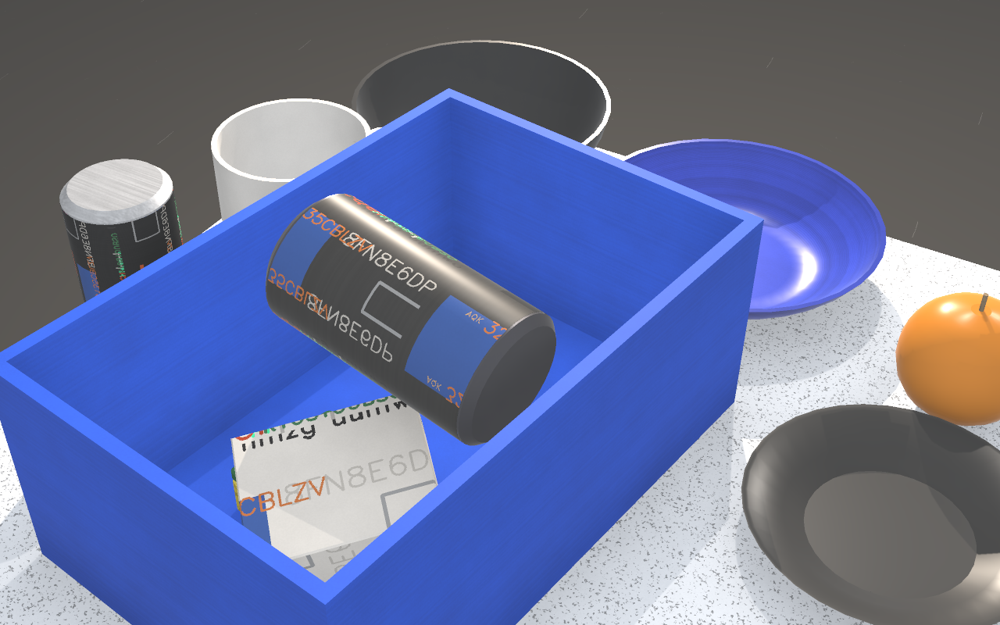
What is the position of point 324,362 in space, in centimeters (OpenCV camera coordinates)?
(-9.7, 2.8, 73.2)

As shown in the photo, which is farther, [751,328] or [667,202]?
[751,328]

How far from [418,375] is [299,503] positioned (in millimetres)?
79

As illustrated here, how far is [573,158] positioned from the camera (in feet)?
2.266

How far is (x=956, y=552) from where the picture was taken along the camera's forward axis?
0.628 meters

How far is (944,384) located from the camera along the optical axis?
66.7 centimetres

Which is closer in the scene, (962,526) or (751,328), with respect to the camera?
(962,526)

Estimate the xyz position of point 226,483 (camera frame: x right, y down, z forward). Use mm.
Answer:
(-136, 86, 660)

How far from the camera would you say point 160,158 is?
86.77 inches

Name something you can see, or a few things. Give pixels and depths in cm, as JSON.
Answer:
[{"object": "box", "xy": [333, 480], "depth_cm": 57.7}, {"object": "plate", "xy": [880, 514], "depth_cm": 64.7}]

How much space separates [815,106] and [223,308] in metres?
1.877

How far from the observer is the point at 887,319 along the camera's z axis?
77.0cm

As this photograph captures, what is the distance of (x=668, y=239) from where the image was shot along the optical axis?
0.676 m

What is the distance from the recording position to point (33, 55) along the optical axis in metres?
2.479

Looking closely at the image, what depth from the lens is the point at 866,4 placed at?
105.31 inches

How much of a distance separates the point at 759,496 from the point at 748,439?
0.059m

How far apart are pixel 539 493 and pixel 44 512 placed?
0.225m
